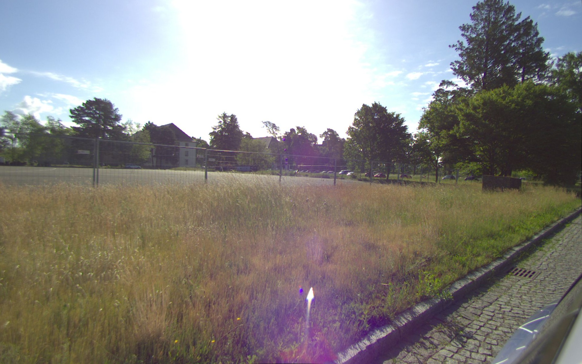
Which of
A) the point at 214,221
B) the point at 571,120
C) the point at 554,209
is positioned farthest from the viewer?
the point at 571,120

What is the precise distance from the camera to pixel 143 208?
5654mm

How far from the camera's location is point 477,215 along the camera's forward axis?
8074mm

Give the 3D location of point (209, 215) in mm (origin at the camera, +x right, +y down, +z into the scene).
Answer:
(-1496, 687, 5821)

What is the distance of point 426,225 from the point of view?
5972 millimetres

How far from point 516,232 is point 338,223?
4.46m

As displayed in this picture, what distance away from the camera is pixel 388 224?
6.34 m

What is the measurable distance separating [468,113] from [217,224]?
1388 inches

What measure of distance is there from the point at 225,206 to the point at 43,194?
3023mm

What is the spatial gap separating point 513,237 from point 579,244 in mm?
2147

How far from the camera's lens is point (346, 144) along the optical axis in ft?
153

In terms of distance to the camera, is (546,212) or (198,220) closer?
(198,220)

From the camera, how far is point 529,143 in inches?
1122

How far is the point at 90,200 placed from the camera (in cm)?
518

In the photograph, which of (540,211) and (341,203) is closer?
(341,203)

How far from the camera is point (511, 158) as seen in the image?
3017cm

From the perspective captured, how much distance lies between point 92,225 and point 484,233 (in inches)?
291

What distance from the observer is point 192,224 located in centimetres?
535

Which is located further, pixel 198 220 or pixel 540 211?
pixel 540 211

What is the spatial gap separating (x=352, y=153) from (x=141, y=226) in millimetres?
44997

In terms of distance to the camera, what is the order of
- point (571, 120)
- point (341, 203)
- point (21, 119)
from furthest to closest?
point (21, 119) → point (571, 120) → point (341, 203)

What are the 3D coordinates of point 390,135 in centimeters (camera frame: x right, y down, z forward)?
(1506, -608, 4394)

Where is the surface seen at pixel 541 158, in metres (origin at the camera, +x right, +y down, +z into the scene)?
(23.74, -1.76, 28.09)
